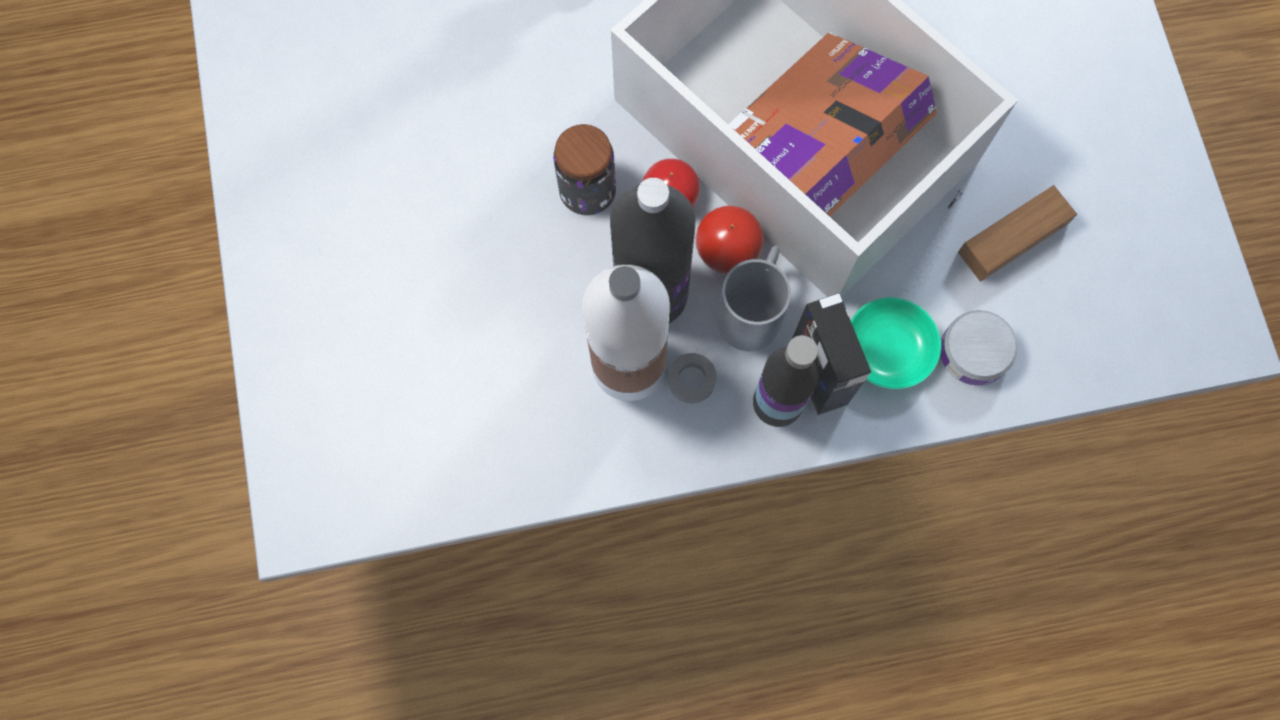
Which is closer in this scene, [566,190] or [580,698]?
[566,190]

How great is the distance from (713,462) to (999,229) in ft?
1.448

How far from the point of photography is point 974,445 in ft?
6.917

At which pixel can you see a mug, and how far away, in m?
[754,302], 1.464 m

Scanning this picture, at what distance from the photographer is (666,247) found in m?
1.224

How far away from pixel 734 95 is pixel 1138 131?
50.7 centimetres

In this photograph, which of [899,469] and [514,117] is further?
[899,469]

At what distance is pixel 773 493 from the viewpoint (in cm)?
208.9

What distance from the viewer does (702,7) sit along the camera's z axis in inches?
59.16

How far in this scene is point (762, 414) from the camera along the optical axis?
1405 millimetres

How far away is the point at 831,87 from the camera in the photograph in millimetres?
1442

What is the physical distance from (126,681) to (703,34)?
1.403 meters

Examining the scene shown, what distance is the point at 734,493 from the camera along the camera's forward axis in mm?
2089

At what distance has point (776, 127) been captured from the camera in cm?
143.6

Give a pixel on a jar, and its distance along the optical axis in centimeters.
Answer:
(585, 169), 138.5 centimeters

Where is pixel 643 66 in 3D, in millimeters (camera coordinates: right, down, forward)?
(4, -332, 1379)

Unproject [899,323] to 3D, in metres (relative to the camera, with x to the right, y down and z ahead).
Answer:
(0.310, -0.044, 1.456)

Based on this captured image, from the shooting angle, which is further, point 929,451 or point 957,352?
point 929,451

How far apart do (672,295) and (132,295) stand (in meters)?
1.258
